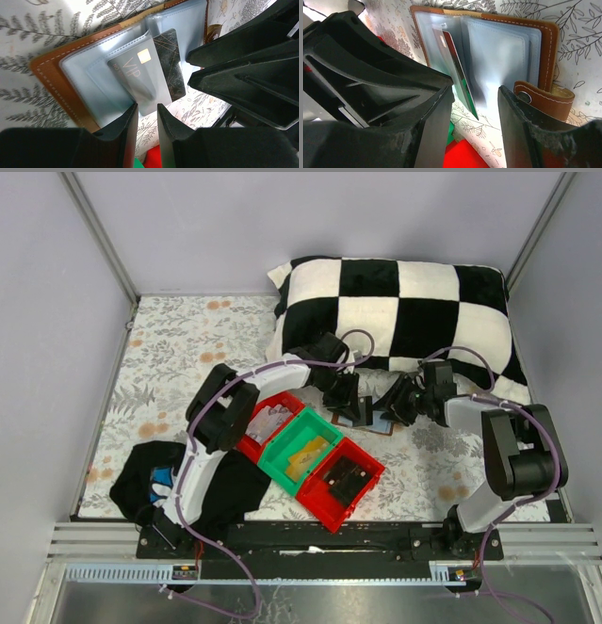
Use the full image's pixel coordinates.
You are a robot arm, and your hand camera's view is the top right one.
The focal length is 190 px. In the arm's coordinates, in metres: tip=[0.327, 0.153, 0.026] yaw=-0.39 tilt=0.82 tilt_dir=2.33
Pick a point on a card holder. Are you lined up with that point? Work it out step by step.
Card holder: at (493, 47)
Going straight down, the gripper lands at: (490, 79)
Offset right in the image ≈ 0.002 m
Offset up in the image ≈ 0.032 m
Image right, in the arm's axes = (cos(yaw), sin(yaw)) = (cos(-0.39), sin(-0.39)) = (0.925, -0.380)
Image up, in the arm's axes = (-sin(yaw), cos(yaw)) = (0.380, 0.925)
Move = offset right × image right + offset up × image up = 0.002 × (0.925, -0.380) + 0.032 × (0.380, 0.925) = (0.014, 0.029) m
Goal = tip + move = (0.327, 0.153) + (0.014, 0.029) = (0.341, 0.182) m
Length of the move = √(0.014² + 0.029²) = 0.032 m
Lined up (within 0.02 m)? 0.032 ≥ 0.02, so no
